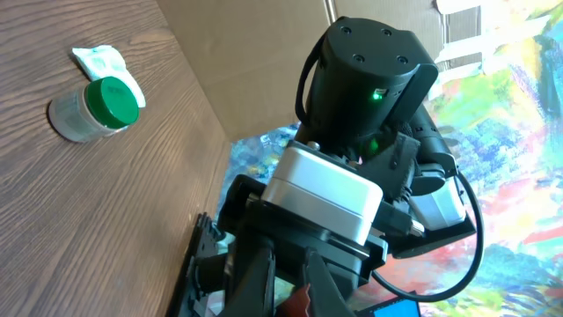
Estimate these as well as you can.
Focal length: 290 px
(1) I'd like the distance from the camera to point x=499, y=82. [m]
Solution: Looks like 0.886 m.
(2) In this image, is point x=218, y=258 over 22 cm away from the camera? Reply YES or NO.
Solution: YES
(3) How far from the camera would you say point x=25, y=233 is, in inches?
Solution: It's about 11.5 in away.
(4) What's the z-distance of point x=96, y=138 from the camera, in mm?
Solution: About 385 mm.
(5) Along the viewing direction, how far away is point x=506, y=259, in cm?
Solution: Estimated at 113.9 cm.
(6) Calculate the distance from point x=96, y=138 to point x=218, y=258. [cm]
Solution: Roughly 27.7 cm in a straight line.
